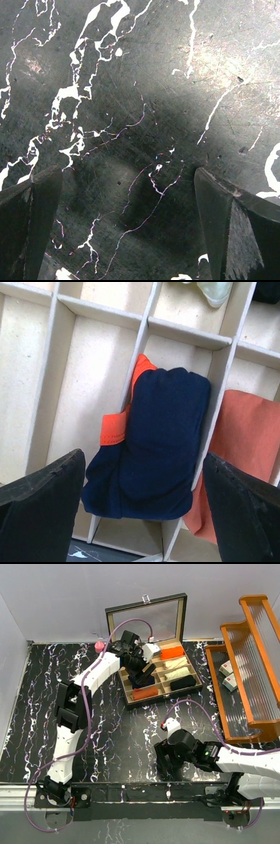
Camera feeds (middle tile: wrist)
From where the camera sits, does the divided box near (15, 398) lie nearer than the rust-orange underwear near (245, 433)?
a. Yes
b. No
b
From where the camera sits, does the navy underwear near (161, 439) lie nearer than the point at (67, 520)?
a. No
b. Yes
a
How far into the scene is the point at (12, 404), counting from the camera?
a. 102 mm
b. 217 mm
b
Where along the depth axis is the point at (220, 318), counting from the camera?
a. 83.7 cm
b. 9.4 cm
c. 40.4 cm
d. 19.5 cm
d
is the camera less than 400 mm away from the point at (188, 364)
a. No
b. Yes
b
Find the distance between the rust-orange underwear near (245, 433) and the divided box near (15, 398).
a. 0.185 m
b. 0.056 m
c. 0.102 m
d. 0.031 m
a
